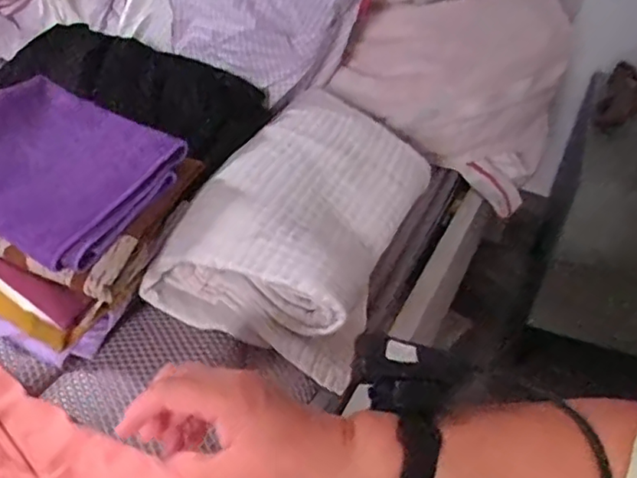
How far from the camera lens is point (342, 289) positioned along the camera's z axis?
0.45 metres

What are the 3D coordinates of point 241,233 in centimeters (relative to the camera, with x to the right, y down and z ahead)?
(-5.9, -0.4, 44.9)

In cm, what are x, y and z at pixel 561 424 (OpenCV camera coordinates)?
(14.8, 11.3, 36.2)

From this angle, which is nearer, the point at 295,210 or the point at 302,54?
the point at 295,210

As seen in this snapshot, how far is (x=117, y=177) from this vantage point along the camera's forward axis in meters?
0.43

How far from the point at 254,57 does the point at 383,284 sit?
244mm

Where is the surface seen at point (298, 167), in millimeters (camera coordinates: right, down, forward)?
(-18, -63, 516)

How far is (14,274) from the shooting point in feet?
1.36

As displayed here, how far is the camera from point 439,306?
0.79 metres

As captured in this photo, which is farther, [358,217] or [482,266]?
[482,266]

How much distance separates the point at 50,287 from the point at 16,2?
57.2 cm

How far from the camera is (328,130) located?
553 mm

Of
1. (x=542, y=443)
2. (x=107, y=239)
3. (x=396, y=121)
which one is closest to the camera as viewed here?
(x=542, y=443)

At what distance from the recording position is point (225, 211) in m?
0.47

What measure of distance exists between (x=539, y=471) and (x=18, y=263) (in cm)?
37.7

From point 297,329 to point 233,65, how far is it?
0.27 meters

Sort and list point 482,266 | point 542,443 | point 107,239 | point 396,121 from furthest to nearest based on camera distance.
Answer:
point 482,266 → point 396,121 → point 107,239 → point 542,443

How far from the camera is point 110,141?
0.45 m

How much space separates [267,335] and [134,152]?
176 millimetres

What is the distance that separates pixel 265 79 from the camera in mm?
567

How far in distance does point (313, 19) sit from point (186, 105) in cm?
14.5

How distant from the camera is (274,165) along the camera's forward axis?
51.0cm
